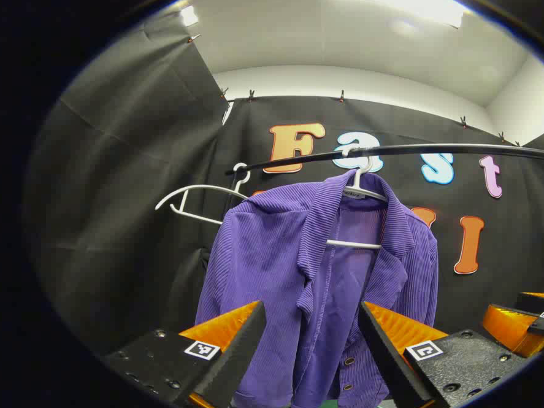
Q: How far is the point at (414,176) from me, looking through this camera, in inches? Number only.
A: 22.9
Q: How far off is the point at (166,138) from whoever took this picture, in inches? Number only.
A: 24.6
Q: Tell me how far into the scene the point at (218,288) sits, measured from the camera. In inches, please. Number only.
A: 7.9
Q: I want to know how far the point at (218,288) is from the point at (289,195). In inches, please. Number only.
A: 6.3
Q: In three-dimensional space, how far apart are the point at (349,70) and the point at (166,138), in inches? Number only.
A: 62.3
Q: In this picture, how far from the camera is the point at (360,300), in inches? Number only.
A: 9.1
